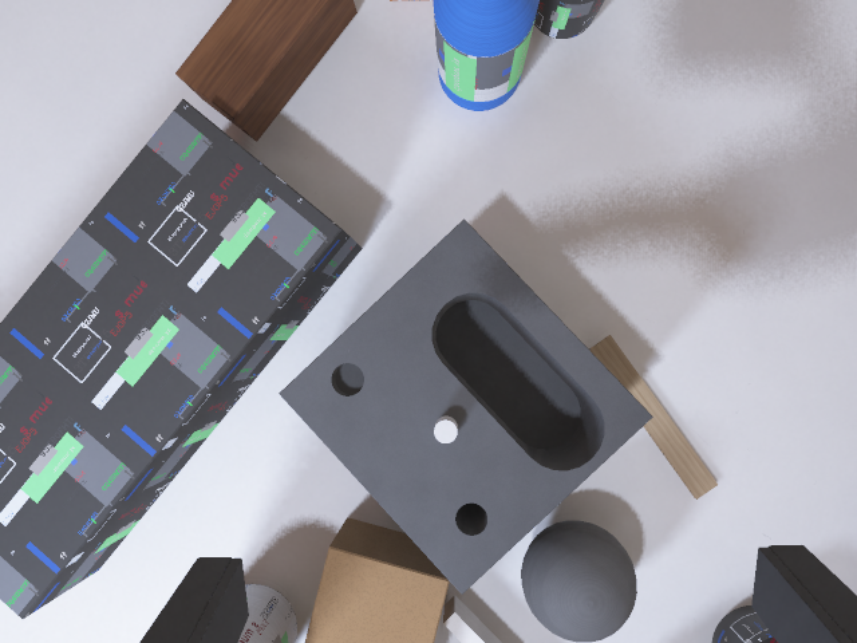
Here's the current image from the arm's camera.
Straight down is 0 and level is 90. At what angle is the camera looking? 3°
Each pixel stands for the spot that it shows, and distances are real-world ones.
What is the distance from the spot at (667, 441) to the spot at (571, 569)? 10 cm
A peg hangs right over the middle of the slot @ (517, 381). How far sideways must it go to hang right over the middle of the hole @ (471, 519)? 7 cm
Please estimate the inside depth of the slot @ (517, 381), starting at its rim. 6 cm
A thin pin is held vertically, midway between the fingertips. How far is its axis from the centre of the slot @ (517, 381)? 3 cm
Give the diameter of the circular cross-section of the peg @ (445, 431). 1 cm
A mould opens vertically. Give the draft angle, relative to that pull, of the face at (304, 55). 0°
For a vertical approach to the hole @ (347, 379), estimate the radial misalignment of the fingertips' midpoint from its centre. 7 cm
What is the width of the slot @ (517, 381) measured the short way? 4 cm
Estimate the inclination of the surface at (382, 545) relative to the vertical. 0°
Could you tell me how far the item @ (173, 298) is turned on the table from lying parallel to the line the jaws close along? 49°
